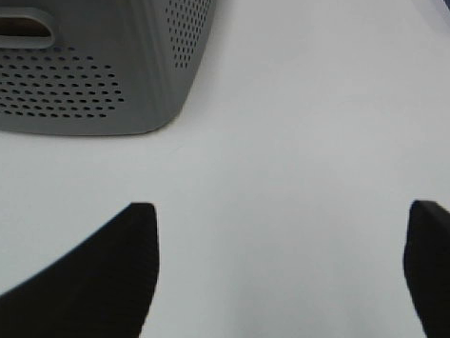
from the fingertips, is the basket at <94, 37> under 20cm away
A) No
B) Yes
A
